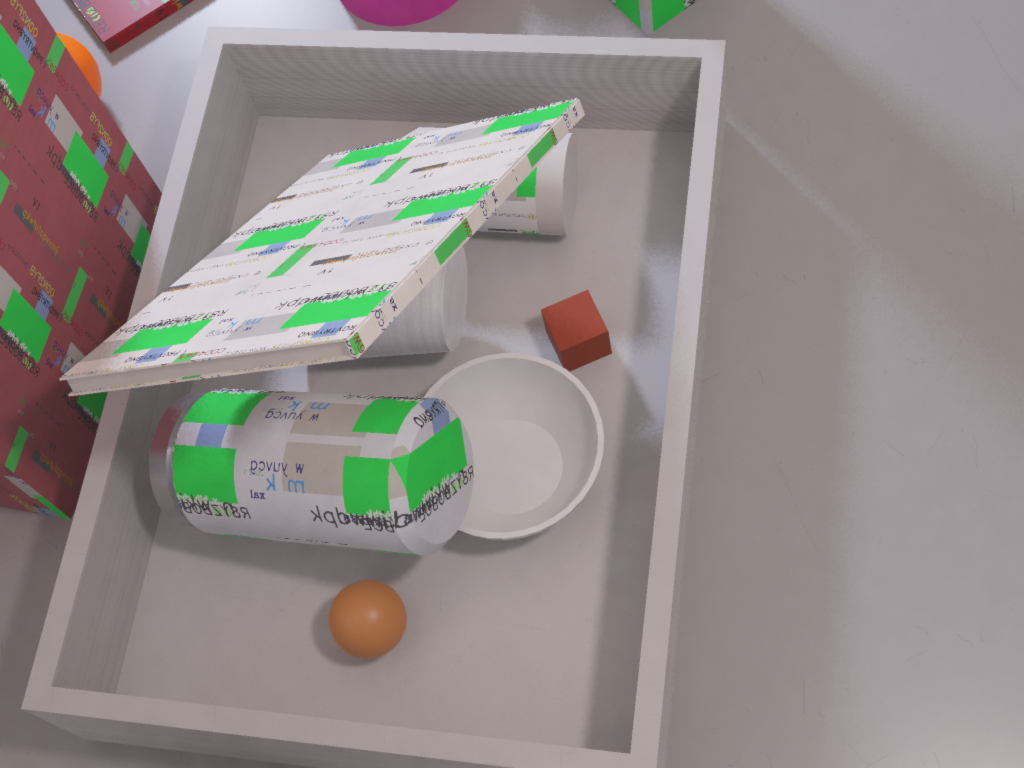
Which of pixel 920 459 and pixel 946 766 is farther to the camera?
pixel 920 459

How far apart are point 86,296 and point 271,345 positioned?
0.830ft

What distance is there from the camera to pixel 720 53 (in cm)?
78.1

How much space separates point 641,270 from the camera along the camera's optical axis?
81.3cm

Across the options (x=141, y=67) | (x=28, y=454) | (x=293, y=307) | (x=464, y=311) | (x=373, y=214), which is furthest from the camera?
(x=141, y=67)

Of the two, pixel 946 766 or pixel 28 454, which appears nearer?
pixel 946 766

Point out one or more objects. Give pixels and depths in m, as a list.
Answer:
- cube [576, 331]: 0.771 m
- jar [315, 468]: 0.674 m

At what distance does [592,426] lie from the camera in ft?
2.447

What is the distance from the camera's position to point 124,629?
0.755 m

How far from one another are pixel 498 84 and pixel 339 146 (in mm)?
112

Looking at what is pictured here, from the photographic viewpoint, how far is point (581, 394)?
747 millimetres

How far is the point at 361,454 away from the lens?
26.13 inches

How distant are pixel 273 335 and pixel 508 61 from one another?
29.7 cm

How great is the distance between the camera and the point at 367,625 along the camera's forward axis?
2.324 feet

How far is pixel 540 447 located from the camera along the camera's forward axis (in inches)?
30.39

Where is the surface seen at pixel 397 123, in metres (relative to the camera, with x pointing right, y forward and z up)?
(-0.070, 0.879, 0.160)

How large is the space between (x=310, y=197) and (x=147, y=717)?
10.67 inches

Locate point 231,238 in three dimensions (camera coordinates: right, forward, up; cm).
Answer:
(-14.3, 72.9, 7.4)
